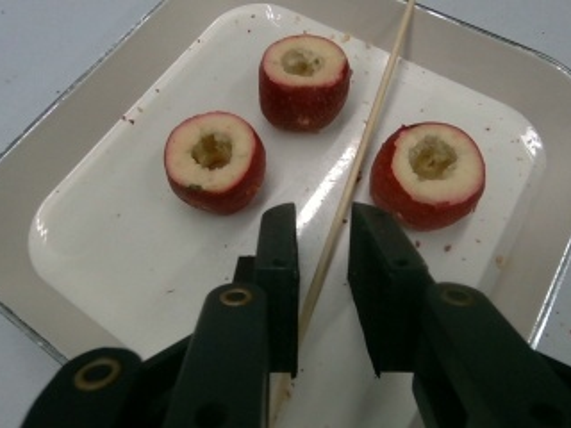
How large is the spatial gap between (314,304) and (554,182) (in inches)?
3.28

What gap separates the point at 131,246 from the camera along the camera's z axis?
12.0 cm

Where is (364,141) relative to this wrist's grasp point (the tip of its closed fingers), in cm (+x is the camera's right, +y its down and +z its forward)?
(1.8, -3.2, 1.7)

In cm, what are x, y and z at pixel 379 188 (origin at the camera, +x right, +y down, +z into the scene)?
(2.6, -0.7, 11.0)

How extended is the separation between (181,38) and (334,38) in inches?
2.32

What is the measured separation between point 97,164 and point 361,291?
99 mm

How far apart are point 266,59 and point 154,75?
0.049m

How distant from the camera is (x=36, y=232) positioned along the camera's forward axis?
0.402 feet

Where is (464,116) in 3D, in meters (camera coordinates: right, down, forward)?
(0.062, -0.034, 0.134)

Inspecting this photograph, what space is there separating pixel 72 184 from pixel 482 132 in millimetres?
140

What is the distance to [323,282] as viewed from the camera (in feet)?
0.371

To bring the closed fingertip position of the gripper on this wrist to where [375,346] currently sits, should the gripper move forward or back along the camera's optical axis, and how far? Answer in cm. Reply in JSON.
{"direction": "back", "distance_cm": 3.8}

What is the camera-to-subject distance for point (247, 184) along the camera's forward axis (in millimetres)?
110

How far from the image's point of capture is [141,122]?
138mm

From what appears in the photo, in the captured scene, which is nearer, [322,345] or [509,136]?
[322,345]

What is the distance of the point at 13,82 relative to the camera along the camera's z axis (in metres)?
0.150

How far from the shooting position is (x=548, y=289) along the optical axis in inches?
3.76

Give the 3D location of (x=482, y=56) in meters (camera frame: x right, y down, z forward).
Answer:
(0.066, -0.053, 0.130)

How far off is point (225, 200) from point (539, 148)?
0.104 m

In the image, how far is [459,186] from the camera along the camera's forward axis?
0.102 m

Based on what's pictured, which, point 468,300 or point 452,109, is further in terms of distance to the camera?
point 452,109

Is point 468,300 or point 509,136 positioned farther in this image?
point 509,136

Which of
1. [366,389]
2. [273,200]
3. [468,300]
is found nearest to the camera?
[468,300]

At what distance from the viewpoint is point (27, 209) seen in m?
0.122

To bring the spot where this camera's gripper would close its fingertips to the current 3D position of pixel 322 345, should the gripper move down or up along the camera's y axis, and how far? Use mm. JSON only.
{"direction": "down", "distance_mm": 29}

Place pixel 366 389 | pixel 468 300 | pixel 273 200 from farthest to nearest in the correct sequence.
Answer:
1. pixel 273 200
2. pixel 366 389
3. pixel 468 300

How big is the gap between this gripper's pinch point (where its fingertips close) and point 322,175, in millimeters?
24
